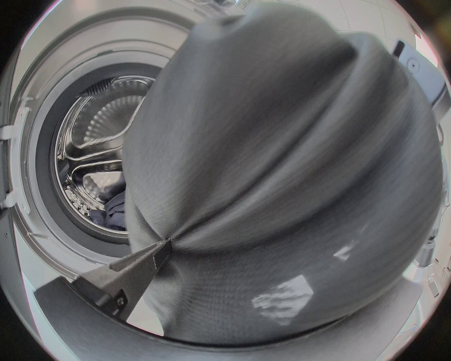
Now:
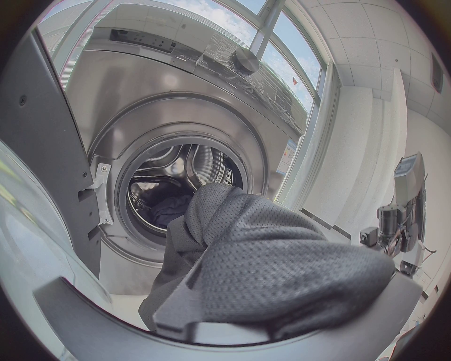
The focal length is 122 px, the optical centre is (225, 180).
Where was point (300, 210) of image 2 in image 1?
hidden
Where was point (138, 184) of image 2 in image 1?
[91, 176]
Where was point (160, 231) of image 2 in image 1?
[107, 233]
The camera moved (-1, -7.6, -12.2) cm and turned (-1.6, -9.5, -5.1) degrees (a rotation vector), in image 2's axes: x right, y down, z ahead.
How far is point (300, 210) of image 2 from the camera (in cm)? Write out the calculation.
In image 1: hidden, so can't triangulate
Estimated depth ≈ 209.4 cm
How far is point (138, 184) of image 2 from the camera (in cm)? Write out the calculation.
In image 1: (91, 176)
Lens distortion: too large to triangulate
Estimated depth ≈ 45.0 cm
